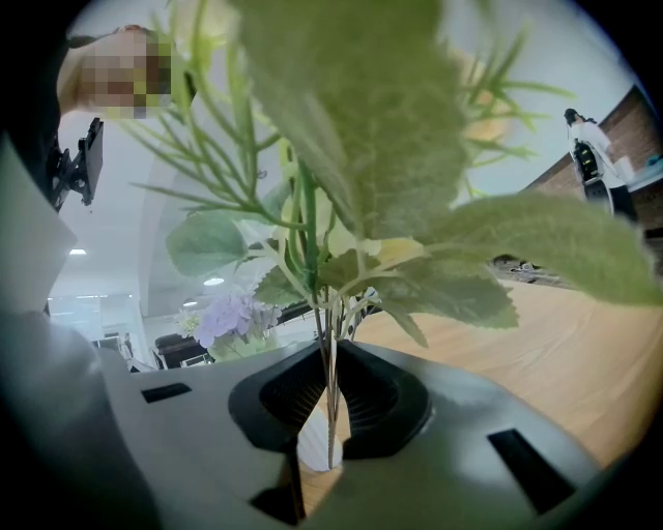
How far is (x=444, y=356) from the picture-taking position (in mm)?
292

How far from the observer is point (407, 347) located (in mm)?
416

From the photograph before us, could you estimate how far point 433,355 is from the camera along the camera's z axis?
1.042 ft
